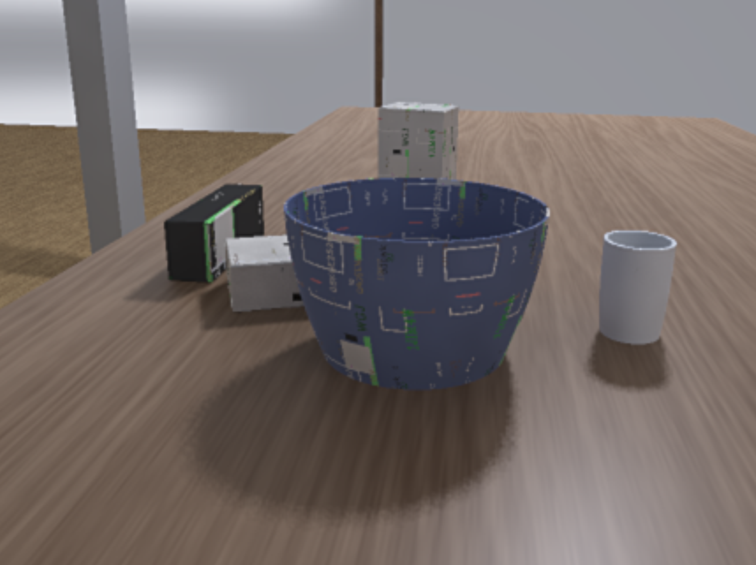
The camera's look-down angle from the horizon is 20°.
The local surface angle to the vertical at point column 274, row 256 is 88°.
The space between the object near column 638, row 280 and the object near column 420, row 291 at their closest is 0.036 m.
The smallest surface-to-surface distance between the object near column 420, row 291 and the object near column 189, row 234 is 0.084 m.
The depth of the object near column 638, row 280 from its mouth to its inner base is 0.044 m.
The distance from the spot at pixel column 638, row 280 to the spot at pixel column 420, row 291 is 0.117 m.
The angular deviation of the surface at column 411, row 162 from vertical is 0°.
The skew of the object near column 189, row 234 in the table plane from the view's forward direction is 9°.
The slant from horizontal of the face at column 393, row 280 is 82°.
